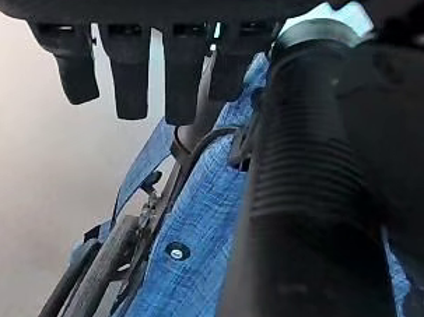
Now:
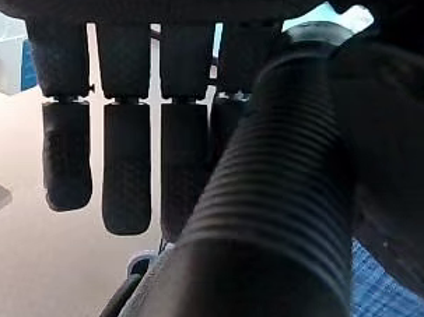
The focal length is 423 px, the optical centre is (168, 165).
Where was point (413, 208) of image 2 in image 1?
on the gripper
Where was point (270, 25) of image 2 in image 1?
on the gripper
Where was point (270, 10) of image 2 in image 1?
on the gripper
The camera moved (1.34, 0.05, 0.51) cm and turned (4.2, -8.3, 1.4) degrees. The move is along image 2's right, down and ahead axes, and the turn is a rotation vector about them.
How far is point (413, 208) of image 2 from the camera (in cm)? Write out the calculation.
Same point in image 1: it moves with the camera, so can't triangulate
Depth by eye ≈ 5.9 cm
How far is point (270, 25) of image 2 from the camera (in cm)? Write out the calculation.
Same point in image 1: it moves with the camera, so can't triangulate
Depth by eye ≈ 9.9 cm
